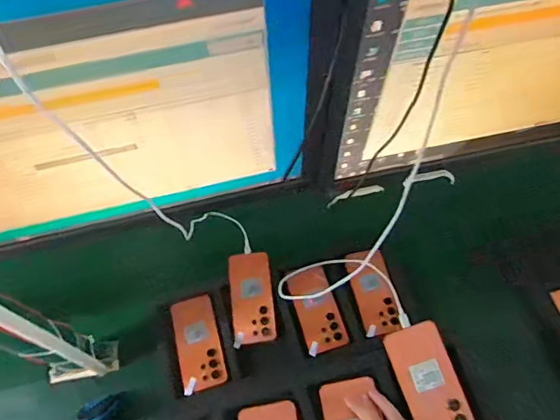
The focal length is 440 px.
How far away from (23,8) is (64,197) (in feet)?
0.936

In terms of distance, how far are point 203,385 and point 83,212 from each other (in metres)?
0.425

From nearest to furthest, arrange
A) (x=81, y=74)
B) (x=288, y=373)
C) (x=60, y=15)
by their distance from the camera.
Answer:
1. (x=60, y=15)
2. (x=81, y=74)
3. (x=288, y=373)

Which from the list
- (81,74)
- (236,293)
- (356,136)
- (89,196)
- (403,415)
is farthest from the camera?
(236,293)

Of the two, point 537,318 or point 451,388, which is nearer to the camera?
point 451,388

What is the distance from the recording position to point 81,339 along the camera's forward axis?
0.766 metres

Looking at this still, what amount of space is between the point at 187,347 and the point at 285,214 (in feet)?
1.008

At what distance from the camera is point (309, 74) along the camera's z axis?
1.013ft

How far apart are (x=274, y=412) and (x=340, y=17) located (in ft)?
1.589

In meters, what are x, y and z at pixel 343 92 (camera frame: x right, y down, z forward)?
(0.049, -0.089, 0.336)

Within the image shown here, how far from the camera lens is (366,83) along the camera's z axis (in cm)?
33.4

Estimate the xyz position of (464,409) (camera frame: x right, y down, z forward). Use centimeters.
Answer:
(23.9, 25.7, 54.5)

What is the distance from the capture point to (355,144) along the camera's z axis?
407mm

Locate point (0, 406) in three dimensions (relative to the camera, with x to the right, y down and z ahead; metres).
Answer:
(-0.465, 0.329, 0.738)

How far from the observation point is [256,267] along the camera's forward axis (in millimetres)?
842

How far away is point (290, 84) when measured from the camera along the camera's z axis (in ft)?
1.034

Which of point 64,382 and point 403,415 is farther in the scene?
point 64,382

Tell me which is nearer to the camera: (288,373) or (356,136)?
(356,136)

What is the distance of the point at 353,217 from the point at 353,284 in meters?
0.143

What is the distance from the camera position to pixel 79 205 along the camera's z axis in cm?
46.8

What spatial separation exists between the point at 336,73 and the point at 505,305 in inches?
27.87

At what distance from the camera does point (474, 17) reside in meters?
0.286

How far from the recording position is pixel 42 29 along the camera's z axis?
21.0 cm
